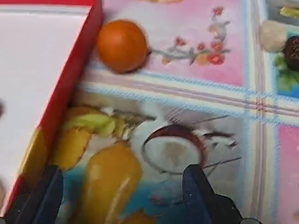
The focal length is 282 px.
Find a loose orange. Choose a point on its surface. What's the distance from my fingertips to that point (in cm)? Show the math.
Where the fingertips would meet: at (123, 178), depth ≈ 12.9 cm
Loose orange: at (122, 46), depth ≈ 16.0 cm
Ahead = object depth - fingertip depth = 16.0 - 12.9 = 3.1 cm
Right of the fingertips ≈ 0.0 cm
Down from the fingertips ≈ -6.8 cm
Straight-line distance = √(ahead² + right² + down²) = √(3.1² + 0.0² + (-6.8)²) = 7.5 cm
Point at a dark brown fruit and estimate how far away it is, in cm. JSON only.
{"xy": [295, 51], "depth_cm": 16.2}
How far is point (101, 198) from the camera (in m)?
0.131
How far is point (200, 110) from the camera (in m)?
0.157
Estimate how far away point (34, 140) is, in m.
0.119
